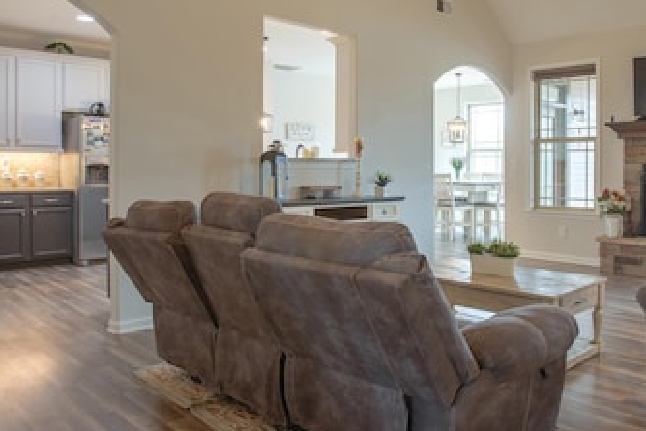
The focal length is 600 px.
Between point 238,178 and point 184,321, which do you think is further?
point 238,178

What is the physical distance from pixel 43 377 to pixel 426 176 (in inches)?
168

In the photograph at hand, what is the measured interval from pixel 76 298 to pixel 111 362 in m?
2.19

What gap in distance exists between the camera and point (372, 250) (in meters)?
2.01

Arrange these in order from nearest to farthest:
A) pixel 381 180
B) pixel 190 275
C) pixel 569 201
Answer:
pixel 190 275
pixel 381 180
pixel 569 201

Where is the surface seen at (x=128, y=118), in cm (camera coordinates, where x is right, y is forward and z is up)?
(-142, 473, 74)

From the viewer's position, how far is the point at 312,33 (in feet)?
25.2

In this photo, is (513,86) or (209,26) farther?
(513,86)

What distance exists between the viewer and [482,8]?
24.4ft

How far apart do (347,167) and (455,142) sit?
187 inches

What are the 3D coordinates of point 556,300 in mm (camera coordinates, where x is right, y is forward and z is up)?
(1386, 3396, -506)

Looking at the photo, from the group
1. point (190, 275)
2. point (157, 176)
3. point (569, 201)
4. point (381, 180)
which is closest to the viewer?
point (190, 275)

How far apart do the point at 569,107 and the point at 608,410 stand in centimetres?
546

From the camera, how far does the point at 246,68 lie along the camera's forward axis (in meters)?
5.28

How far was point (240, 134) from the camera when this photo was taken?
209 inches

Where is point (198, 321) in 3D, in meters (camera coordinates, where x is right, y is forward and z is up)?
(-0.64, 3.41, -0.56)

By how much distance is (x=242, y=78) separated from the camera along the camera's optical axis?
5.27 m

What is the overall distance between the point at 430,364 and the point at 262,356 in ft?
3.78

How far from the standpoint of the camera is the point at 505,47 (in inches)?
308

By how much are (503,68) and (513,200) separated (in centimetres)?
184

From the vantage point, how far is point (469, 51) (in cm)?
728

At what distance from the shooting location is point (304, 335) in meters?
2.45

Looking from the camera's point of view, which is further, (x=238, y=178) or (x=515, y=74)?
(x=515, y=74)
